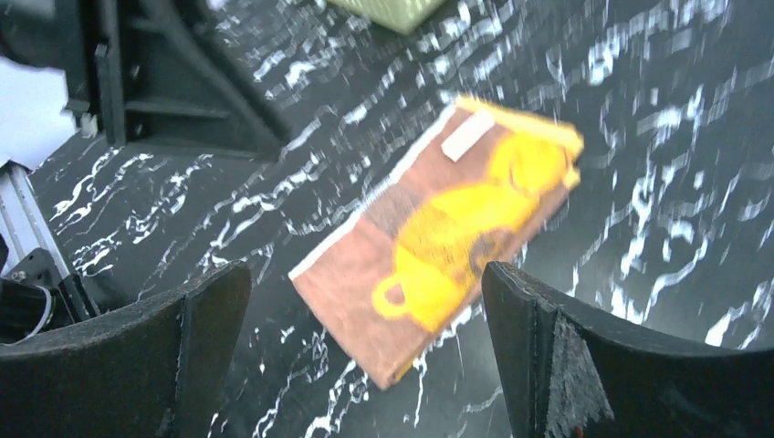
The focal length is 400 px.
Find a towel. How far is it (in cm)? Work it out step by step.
Pixel: (468, 195)
Edge pixels: (334, 337), (542, 118)
Size in pixels = √((542 − 334)² + (337 − 118)²) = 302 px
True size ≈ 25.7 cm
Depth = focal length × true size / size in pixels = 400 × 25.7 / 302 = 34.0 cm
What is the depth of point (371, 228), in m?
0.352
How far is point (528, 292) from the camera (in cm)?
10.7
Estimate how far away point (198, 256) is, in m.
0.414
